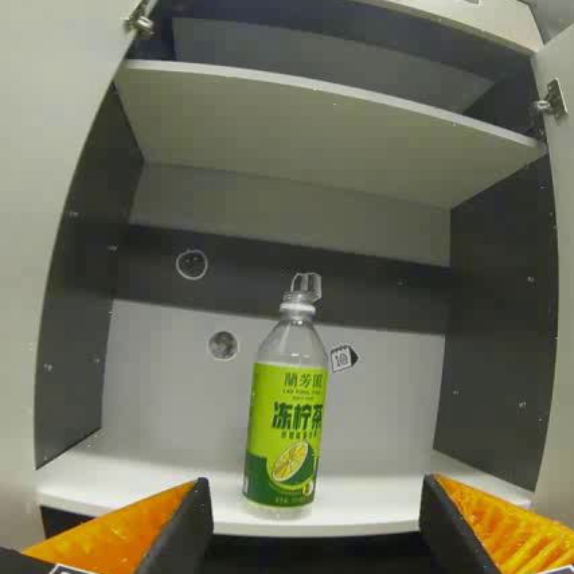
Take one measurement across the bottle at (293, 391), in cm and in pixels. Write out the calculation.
Physical size ≈ 5.8 cm
Edges: (251, 387), (327, 395)
Apparent size = √((327 - 251)² + (395 - 387)²) = 76 px
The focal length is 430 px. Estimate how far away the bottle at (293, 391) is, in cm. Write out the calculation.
Distance from the camera = focal length · physical size / apparent size = 430 · 5.8 / 76 = 32.8 cm
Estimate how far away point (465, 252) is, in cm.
58.0
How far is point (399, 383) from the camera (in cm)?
59.3
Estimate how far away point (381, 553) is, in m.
0.52
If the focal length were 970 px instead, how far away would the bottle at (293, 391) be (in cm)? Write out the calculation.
Distance from the camera = focal length · physical size / apparent size = 970 · 5.8 / 76 = 74.0 cm
